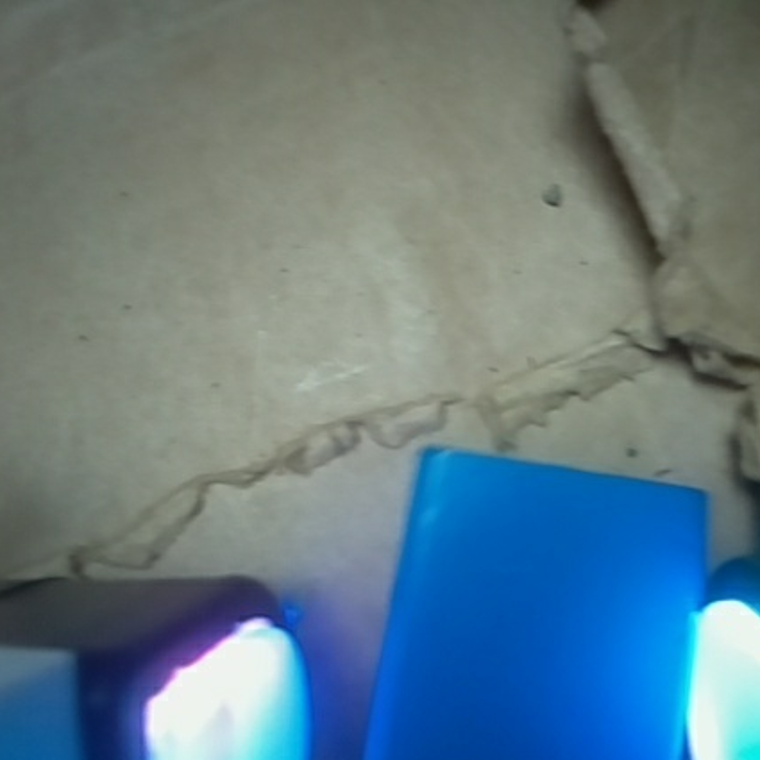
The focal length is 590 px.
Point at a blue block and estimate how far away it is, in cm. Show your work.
Location: (530, 696)
Edges: (386, 636), (685, 681)
Apparent size = sqrt((685 - 386)**2 + (681 - 636)**2) = 302 px
Real size ~ 3.4 cm
Distance from the camera = focal length * real size / apparent size = 590 * 3.4 / 302 = 6.6 cm
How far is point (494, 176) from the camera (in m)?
0.07
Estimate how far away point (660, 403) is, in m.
0.07
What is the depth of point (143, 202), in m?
0.07
